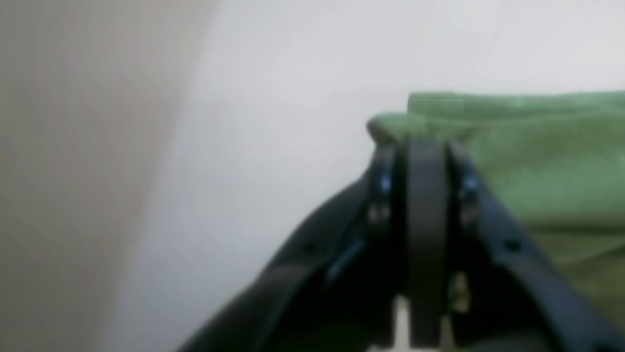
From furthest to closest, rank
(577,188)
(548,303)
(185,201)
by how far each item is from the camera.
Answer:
(185,201), (577,188), (548,303)

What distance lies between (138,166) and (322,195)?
77 mm

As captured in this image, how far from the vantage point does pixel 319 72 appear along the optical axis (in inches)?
7.72

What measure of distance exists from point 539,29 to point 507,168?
0.061 meters

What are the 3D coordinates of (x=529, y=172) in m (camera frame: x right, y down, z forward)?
(0.073, -0.001, 0.154)

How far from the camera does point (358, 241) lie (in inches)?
3.50

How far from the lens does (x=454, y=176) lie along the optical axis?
0.102 m

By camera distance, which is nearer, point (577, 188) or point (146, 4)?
point (577, 188)

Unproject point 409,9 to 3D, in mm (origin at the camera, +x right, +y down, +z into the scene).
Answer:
(38, -65, 189)

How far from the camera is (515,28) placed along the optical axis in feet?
0.583

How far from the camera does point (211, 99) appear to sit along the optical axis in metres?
0.208

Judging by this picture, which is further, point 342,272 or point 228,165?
point 228,165

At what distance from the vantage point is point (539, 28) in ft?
0.575

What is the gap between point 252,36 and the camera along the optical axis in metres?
0.205

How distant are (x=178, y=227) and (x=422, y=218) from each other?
134mm

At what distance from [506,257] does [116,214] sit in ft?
0.578

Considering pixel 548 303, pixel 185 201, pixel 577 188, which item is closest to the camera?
pixel 548 303

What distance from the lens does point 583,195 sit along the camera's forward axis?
0.148 meters

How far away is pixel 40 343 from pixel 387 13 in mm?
191

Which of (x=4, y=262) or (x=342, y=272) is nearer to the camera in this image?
(x=342, y=272)

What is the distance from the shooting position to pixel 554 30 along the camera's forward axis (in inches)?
6.84

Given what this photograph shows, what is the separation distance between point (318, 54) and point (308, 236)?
0.121 metres

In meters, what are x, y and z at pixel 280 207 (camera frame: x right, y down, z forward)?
(-0.011, 0.012, 0.195)
